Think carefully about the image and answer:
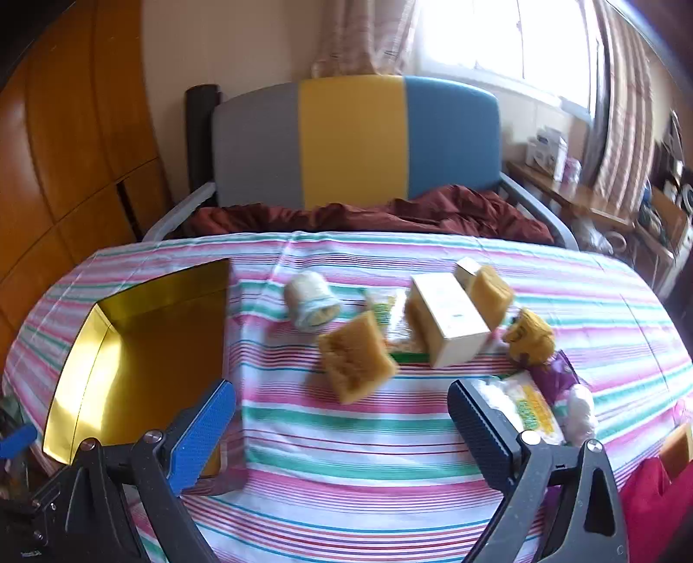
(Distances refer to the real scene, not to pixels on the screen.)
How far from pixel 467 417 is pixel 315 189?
0.959 metres

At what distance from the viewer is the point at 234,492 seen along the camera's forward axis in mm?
174

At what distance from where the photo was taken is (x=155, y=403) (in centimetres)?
23.7

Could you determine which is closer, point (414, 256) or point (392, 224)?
point (414, 256)

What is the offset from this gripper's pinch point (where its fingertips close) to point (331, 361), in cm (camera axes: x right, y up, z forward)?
(-1.0, -1.7, 11.0)

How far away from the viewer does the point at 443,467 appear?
184 mm

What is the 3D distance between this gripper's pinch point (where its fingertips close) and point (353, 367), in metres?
0.103

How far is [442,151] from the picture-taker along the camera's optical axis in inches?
31.07

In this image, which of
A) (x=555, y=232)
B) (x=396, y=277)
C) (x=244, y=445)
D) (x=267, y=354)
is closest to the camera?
(x=244, y=445)

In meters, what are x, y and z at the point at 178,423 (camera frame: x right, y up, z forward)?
(-0.056, -0.041, 0.072)

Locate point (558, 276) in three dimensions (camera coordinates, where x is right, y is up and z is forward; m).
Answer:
(0.397, 0.047, 0.366)

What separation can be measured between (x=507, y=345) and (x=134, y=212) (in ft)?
4.792

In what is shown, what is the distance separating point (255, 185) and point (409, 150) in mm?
587

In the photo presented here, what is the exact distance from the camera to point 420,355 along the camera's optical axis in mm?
267

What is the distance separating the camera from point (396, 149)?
80.6cm

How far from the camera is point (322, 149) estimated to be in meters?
0.833

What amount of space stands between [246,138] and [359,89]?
1.515 ft

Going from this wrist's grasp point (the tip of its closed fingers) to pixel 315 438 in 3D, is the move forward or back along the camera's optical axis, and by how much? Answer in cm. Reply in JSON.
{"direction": "forward", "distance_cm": 8.3}

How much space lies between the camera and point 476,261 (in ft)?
1.315

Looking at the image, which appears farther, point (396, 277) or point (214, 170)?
point (214, 170)

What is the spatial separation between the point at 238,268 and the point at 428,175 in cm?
76.0

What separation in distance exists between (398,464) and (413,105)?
3.297ft

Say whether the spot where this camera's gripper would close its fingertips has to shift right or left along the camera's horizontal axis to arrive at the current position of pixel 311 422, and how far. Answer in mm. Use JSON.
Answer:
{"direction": "left", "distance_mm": 28}

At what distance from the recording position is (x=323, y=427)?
0.221m

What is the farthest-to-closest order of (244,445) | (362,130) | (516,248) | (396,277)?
(362,130), (516,248), (396,277), (244,445)

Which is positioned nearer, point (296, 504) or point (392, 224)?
point (296, 504)

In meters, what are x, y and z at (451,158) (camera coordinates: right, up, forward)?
(0.397, 0.520, 0.797)
